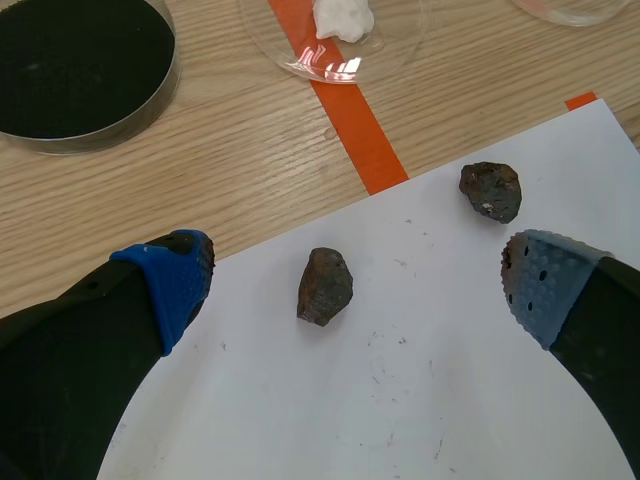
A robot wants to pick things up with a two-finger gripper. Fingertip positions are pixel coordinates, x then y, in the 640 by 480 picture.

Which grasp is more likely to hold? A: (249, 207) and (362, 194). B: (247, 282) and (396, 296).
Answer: B

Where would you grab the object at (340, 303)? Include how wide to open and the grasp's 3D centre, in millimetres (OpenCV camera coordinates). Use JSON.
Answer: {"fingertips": [[269, 281], [375, 294]], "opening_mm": 41, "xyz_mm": [0, 16, 149]}

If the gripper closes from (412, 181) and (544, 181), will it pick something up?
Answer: Yes

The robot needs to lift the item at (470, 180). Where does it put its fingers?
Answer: [[440, 201], [526, 194]]

